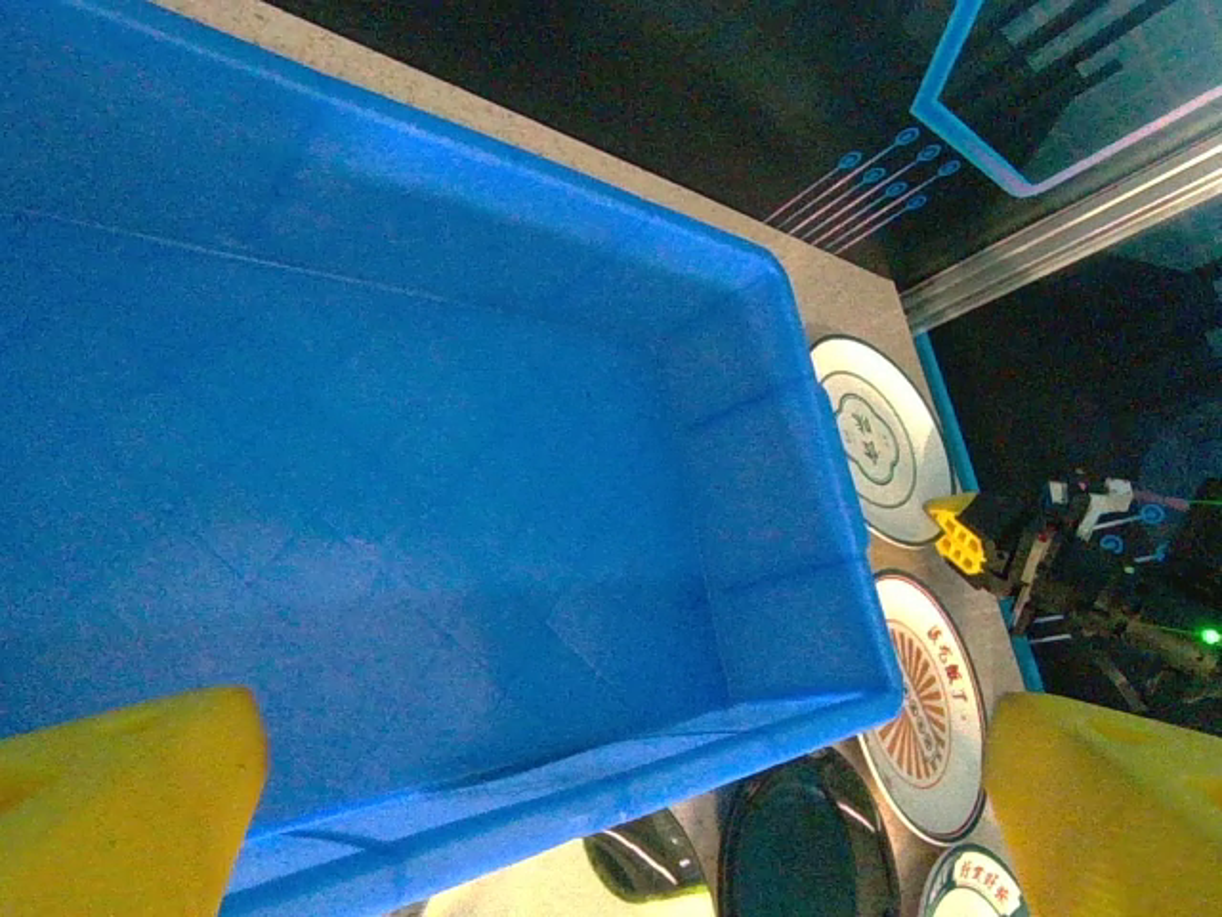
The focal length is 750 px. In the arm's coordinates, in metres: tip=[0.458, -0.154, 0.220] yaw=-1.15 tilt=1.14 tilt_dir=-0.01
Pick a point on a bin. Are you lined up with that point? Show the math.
Bin: pixel (413, 434)
Going straight down, the gripper lands at: (187, 801)
Gap right in the image: about 0.052 m
Gap up in the image: about 0.148 m
Image right, in the arm's axes = (cos(yaw), sin(yaw)) = (cos(-1.15), sin(-1.15)) = (0.408, -0.913)
Image up, in the arm's axes = (-sin(yaw), cos(yaw)) = (0.913, 0.408)
Move = gap right * image right + gap up * image up = 0.052 * (0.408, -0.913) + 0.148 * (0.913, 0.408) = (0.156, 0.013) m
New position = tip + move = (0.458, -0.154) + (0.156, 0.013) = (0.614, -0.141) m
Distance to move = sqrt(0.156^2 + 0.013^2) = 0.157 m
Lined up (within 0.02 m)? 0.157 >= 0.02, so no
